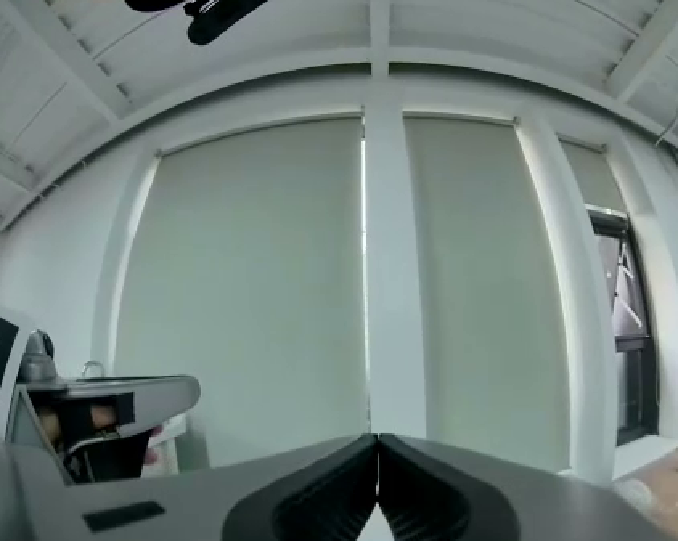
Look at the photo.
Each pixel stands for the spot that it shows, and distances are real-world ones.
point (209, 185)–point (195, 135) distance ... 50.4 cm
farthest of point (511, 365) and point (209, 185) ... Point (209, 185)
d_depth(point (195, 135), point (511, 117)) ... 32.4 cm
nearest to cam (point (566, 331)|point (164, 408)) ... Point (164, 408)
